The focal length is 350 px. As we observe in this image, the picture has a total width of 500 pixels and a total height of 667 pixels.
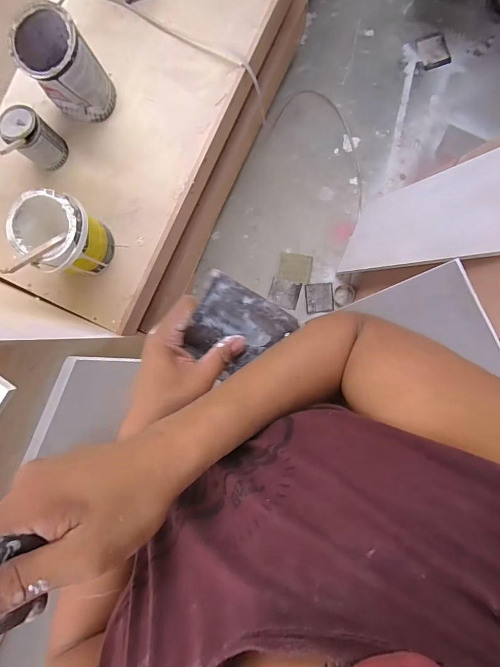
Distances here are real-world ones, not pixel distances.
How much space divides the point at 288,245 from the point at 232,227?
24.3cm

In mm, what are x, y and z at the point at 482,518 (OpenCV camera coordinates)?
(104, 82, 158)

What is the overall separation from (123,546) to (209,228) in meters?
1.294

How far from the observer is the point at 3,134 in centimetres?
87.7

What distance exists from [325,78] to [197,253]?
94.0 centimetres

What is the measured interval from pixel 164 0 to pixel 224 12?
19.7cm

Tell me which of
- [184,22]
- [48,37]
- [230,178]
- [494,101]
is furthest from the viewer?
[494,101]

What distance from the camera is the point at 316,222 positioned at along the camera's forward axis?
1490 millimetres

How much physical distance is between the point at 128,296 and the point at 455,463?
962mm

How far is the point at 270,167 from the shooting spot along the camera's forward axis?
4.740ft

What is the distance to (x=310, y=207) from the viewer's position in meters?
1.488

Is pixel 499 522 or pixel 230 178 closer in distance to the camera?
pixel 499 522

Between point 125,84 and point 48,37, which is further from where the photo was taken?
point 125,84

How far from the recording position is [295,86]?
1513mm

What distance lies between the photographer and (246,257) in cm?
145.5

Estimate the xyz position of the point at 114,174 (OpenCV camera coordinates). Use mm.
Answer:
(-377, -440, 983)

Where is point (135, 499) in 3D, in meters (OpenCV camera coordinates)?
(-0.068, 0.099, 0.212)

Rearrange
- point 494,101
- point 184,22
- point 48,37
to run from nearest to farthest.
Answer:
point 48,37, point 184,22, point 494,101

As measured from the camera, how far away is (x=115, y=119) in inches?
39.39

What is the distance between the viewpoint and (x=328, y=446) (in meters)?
0.231

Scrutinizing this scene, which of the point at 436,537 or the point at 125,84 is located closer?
the point at 436,537

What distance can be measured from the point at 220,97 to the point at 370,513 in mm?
1087

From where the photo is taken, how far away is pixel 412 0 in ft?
4.613
